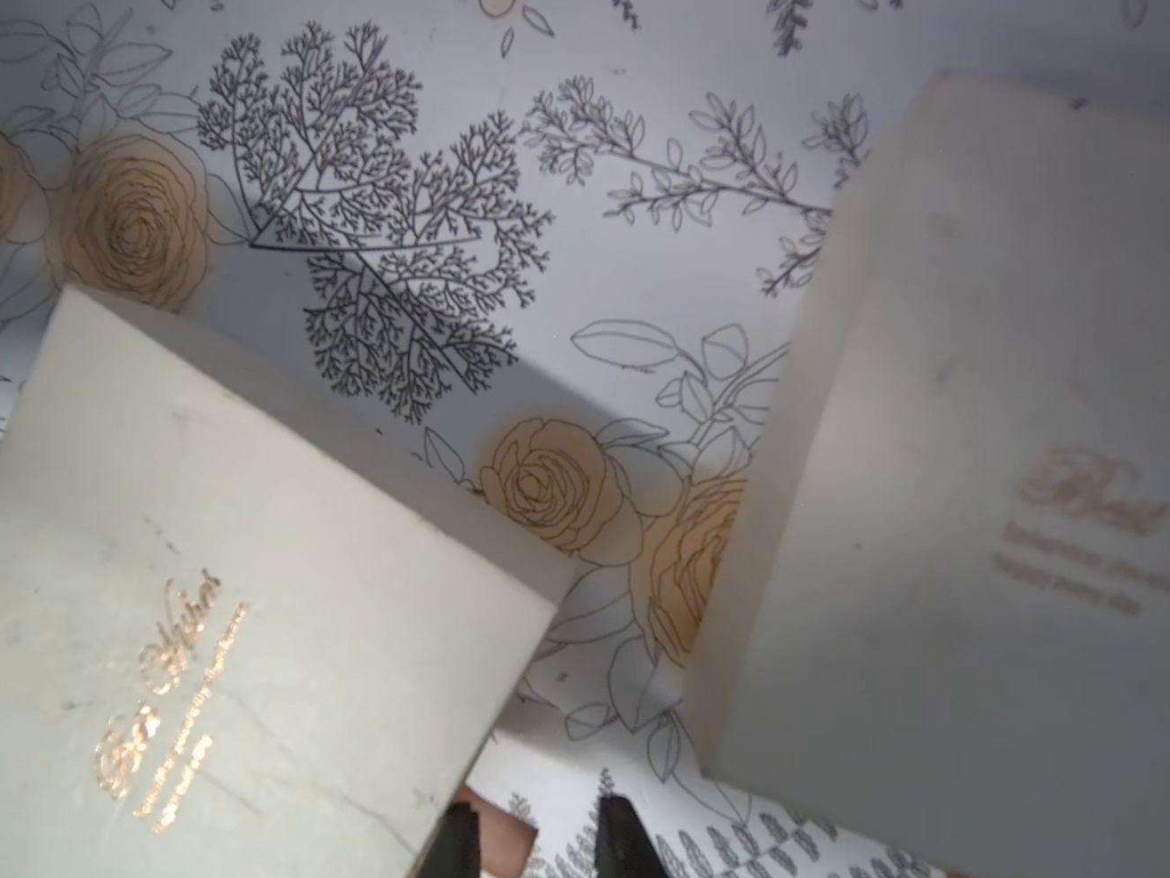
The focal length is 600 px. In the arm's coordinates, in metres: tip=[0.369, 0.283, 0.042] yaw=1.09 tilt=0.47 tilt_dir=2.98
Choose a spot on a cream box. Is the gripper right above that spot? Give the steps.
Cream box: pixel (1036, 649)
Spot straight below the gripper: (556, 756)
Error right in the picture ~ 0.066 m
Error up in the picture ~ 0.033 m
Picture right, in the arm's axes = (cos(yaw), sin(yaw)) = (cos(1.09), sin(1.09)) = (0.462, 0.887)
Picture up, in the arm's axes = (-sin(yaw), cos(yaw)) = (-0.887, 0.462)
Move = error right * picture right + error up * picture up = 0.066 * (0.462, 0.887) + 0.033 * (-0.887, 0.462) = (0.001, 0.074) m
Goal = tip + move = (0.369, 0.283) + (0.001, 0.074) = (0.370, 0.357) m
Length of the move = sqrt(0.001**2 + 0.074**2) = 0.074 m
Lined up (within 0.02 m)? 0.074 >= 0.02, so no
